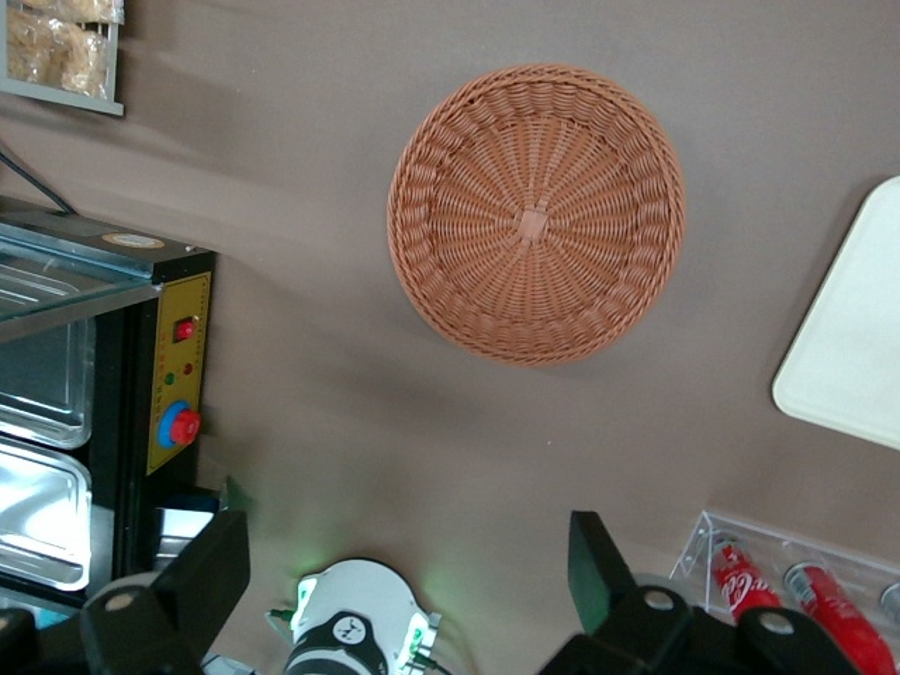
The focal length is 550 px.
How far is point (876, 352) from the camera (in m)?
0.58
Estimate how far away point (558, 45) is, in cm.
54.1
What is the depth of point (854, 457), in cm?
61.7
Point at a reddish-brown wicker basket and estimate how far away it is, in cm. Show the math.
Location: (536, 204)
Edge pixels: (468, 349), (604, 79)
Size in the image = sqrt((604 - 468)**2 + (349 - 79)**2) = 302 px
Actual size ~ 28.8 cm
Distance from the camera = focal length * actual size / size in the image = 550 * 28.8 / 302 = 52.5 cm
